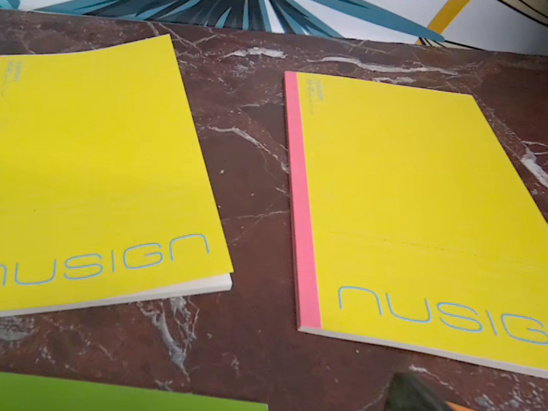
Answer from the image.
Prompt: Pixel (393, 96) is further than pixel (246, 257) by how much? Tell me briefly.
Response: Just about 12.4 cm.

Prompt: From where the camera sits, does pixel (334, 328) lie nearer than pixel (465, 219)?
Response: yes

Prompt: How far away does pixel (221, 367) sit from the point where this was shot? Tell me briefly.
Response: About 20.0 cm from the camera.

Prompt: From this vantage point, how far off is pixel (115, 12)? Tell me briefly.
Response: 40.4 cm, roughly.

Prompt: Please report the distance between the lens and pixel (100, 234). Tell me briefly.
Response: About 21.7 cm.

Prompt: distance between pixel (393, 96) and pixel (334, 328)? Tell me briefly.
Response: ~20.5 cm

